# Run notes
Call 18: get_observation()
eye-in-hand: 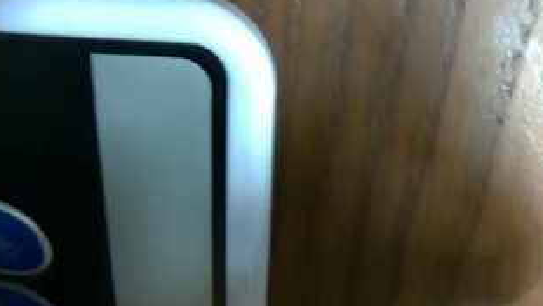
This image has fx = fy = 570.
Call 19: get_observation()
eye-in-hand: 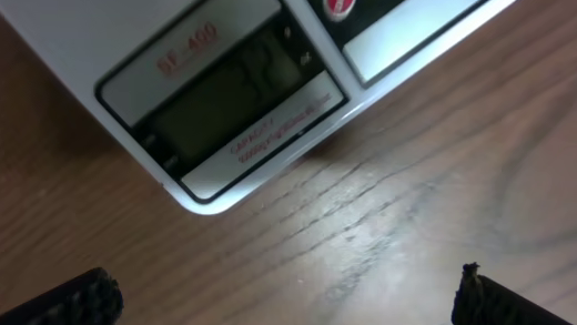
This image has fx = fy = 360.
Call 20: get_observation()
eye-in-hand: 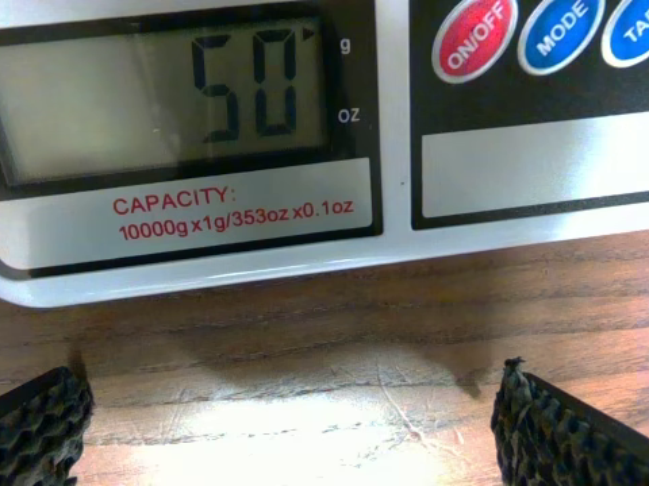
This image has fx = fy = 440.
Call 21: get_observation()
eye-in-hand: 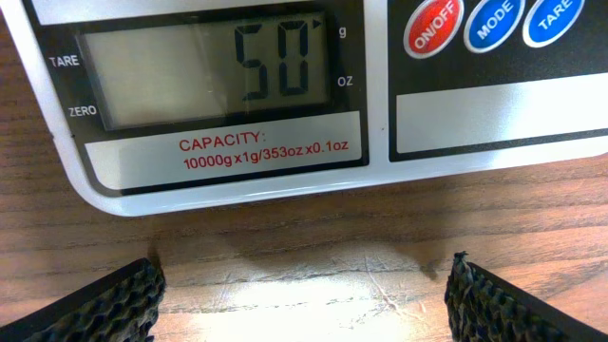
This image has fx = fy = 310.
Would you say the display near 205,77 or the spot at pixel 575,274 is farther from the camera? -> The spot at pixel 575,274.
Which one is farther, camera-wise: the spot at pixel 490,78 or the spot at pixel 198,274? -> The spot at pixel 198,274.
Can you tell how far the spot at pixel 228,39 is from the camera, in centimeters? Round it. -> 7 centimetres.
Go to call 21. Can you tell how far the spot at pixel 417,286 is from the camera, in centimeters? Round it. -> 11 centimetres.
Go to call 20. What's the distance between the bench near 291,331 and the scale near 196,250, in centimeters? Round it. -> 3 centimetres.
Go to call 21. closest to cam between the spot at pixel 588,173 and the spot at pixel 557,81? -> The spot at pixel 557,81.
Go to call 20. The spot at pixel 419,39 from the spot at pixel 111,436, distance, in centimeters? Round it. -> 10 centimetres.
